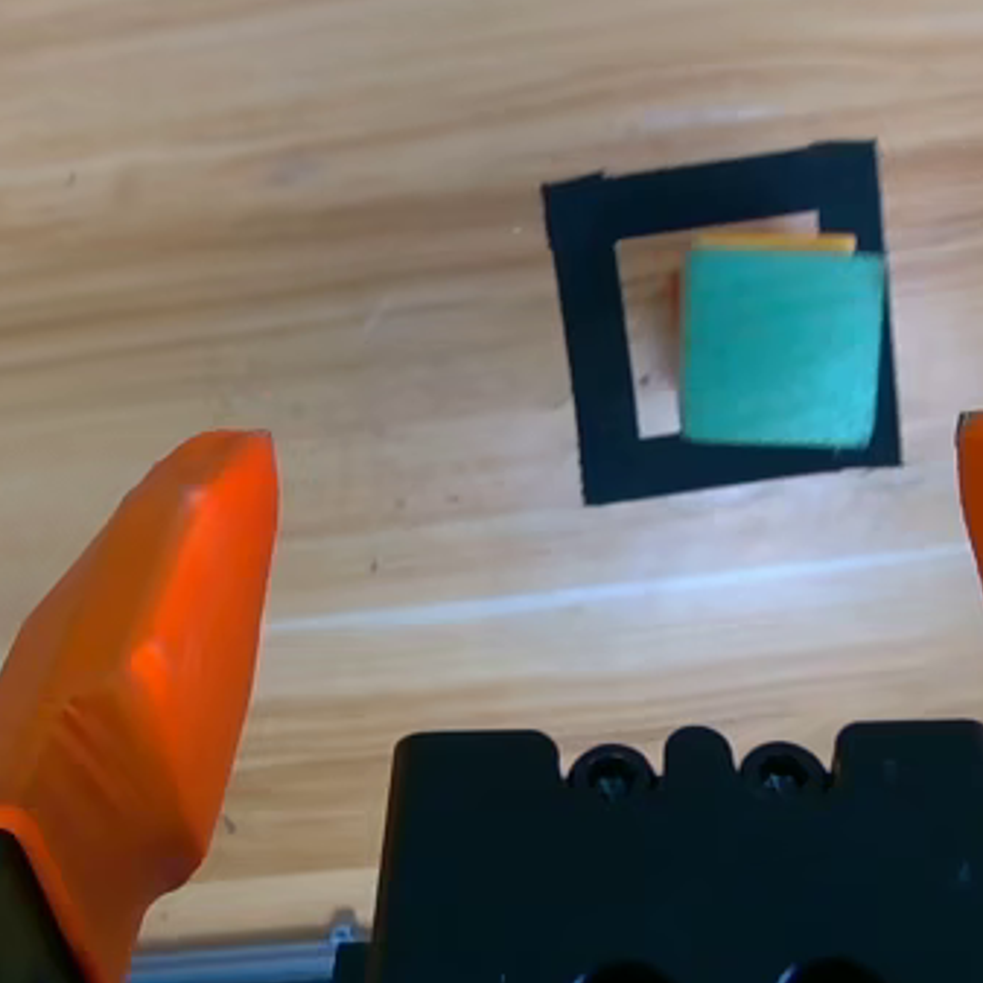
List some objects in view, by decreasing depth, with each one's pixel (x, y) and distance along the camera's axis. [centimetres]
- black square tape frame: [587, 217], 35.6 cm
- green block: [780, 348], 27.8 cm

